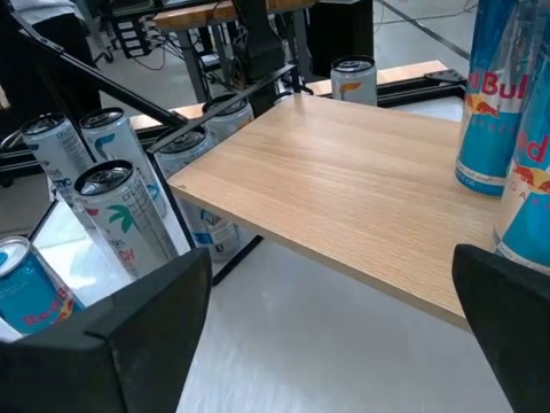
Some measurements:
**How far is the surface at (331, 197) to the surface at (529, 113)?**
Around 5.8 in, point to point.

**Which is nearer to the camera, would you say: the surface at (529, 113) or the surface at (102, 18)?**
Should be the surface at (529, 113).

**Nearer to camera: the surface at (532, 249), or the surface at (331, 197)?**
It's the surface at (532, 249).

